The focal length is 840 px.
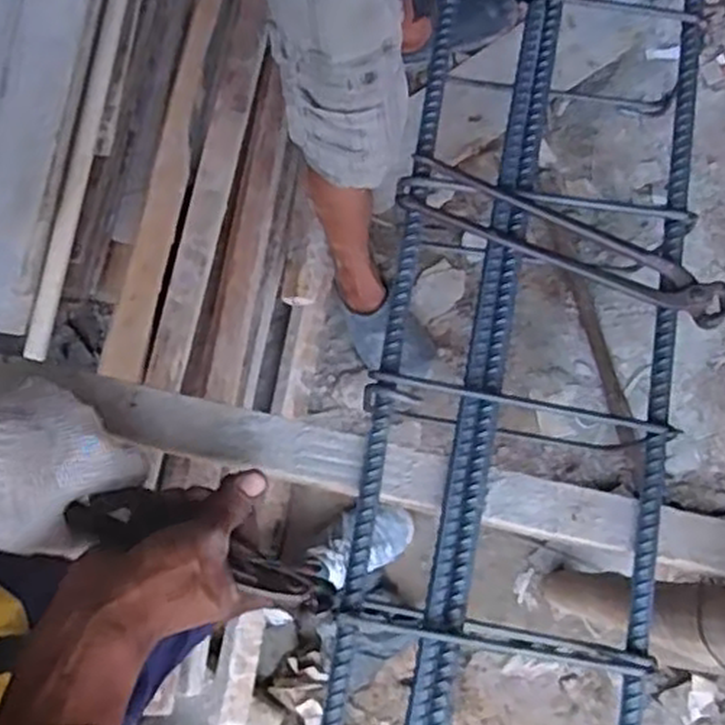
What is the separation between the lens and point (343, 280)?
154.1cm

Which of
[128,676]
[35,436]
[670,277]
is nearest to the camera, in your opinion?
[128,676]

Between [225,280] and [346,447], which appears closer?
[346,447]

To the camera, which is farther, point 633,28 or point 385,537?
point 633,28

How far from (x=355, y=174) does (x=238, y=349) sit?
480 mm

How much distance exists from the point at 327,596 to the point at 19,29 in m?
1.306

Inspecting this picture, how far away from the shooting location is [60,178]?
139.8 cm

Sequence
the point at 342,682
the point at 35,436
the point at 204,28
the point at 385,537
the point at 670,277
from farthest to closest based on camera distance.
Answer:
the point at 204,28, the point at 385,537, the point at 670,277, the point at 342,682, the point at 35,436

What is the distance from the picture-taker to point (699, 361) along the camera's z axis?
1.599m

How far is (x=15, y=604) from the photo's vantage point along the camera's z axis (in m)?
0.575

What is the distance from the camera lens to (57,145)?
1380mm

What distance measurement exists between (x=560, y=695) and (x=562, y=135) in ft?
3.600

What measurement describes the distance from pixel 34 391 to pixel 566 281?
1.348 m

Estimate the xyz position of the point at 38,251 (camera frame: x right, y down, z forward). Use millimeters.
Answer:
(-546, -187, 1437)

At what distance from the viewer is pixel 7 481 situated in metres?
0.470

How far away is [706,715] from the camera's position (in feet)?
4.849

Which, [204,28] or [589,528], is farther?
[204,28]

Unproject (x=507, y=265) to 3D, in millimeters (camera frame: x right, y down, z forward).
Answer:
(106, -71, 610)

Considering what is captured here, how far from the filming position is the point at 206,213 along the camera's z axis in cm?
157.3

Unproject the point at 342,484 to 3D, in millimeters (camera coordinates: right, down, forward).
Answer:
(-14, 84, 580)

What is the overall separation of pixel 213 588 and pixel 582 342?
125.0 centimetres

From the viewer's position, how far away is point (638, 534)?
0.562m

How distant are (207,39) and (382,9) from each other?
782 millimetres
